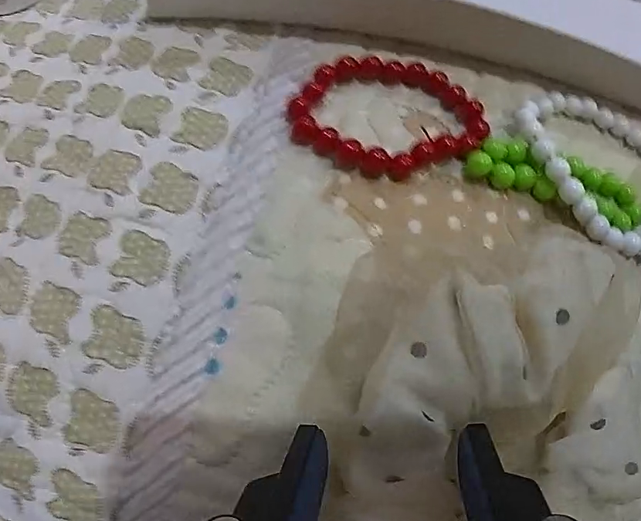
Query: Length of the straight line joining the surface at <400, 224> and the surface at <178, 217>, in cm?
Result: approx. 7.3 centimetres
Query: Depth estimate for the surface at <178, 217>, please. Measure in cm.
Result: approx. 15.0 centimetres
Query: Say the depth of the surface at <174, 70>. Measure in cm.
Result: approx. 17.2 centimetres
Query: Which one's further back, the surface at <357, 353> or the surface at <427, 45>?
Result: the surface at <427, 45>
